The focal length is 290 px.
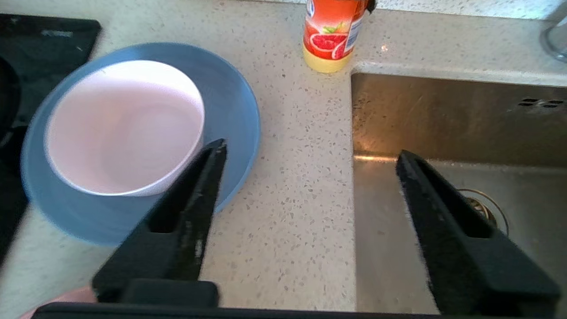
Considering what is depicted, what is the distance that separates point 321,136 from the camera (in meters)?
0.263

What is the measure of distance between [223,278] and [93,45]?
29.0cm

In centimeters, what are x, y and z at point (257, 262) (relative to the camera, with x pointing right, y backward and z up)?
(-2.1, -21.6, -7.4)

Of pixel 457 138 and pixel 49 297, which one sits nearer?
pixel 49 297

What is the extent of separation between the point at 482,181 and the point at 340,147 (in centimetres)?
37.7

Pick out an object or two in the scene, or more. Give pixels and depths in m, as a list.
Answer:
- counter [292,185]: 0.242 m

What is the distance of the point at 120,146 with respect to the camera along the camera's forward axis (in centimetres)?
23.2

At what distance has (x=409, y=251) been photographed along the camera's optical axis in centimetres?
44.7

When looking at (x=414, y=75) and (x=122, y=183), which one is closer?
(x=122, y=183)

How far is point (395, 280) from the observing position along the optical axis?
429 mm

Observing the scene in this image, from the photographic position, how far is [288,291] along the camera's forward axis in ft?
0.686

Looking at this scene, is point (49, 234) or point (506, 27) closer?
point (49, 234)

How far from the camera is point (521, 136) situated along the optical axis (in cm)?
43.0

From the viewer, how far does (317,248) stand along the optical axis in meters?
0.223

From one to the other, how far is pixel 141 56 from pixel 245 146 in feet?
0.504

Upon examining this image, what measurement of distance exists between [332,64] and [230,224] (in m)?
0.183

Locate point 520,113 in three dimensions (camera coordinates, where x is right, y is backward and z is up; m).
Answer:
(0.311, -0.380, 0.065)

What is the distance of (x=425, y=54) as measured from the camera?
0.320 meters
